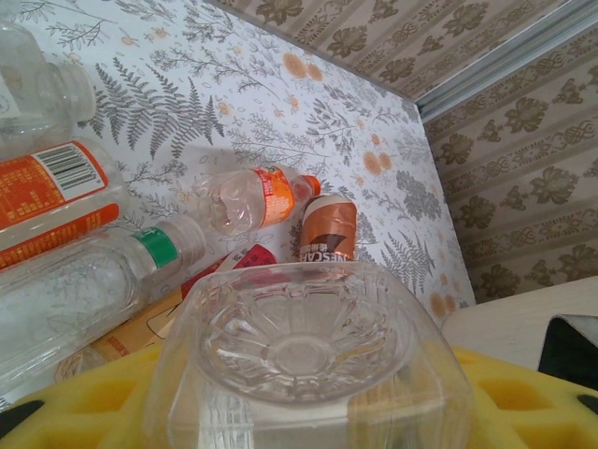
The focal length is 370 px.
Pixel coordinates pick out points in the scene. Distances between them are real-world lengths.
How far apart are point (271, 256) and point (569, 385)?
0.234 meters

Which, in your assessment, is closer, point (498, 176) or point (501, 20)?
point (501, 20)

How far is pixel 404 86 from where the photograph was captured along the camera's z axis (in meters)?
0.740

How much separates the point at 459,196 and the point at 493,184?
0.233ft

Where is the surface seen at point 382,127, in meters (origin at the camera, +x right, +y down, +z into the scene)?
(0.137, -0.166, 0.619)

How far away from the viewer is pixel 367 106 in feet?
2.004

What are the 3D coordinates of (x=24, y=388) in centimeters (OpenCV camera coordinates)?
(-16.7, 9.8, 21.7)

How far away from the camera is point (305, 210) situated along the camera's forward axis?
1.274 feet

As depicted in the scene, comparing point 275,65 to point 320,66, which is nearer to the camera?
point 275,65

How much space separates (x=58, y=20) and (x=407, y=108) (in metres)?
0.585

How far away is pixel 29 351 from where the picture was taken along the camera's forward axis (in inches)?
7.21

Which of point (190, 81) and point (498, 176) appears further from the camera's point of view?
point (498, 176)

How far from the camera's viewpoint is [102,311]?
21.1cm

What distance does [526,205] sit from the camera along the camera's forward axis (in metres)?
0.656

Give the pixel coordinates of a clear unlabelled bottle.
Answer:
(304, 346)

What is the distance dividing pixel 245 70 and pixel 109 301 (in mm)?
326

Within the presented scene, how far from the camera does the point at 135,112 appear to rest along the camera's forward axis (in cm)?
32.6

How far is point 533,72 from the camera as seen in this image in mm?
657
